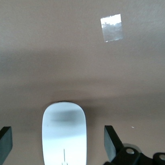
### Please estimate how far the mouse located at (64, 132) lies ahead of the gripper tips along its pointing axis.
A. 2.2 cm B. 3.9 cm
B

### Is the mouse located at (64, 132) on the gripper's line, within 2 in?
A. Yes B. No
A

